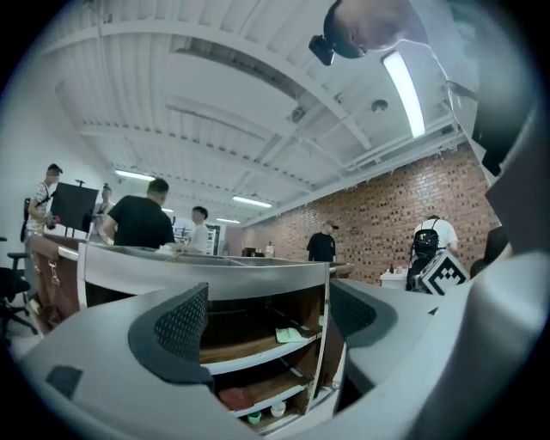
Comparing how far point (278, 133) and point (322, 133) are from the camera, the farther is point (322, 133).
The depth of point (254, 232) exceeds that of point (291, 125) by 5.15m.
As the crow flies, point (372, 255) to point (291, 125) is 2.57m.
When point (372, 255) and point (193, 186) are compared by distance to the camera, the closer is point (372, 255).
